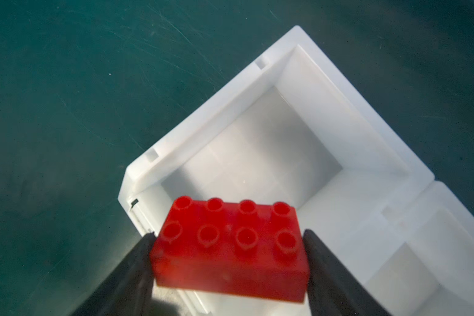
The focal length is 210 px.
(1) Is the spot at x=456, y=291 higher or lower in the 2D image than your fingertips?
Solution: Lower
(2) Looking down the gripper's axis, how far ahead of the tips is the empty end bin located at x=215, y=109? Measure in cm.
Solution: 6.6 centimetres
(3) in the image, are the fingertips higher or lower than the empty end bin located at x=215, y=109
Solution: Lower
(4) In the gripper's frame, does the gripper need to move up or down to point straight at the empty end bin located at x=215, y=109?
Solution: Up
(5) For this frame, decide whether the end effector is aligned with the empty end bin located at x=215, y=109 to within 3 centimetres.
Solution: Nope
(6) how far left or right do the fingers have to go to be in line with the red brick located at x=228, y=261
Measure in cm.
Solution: Right by 0.2 centimetres
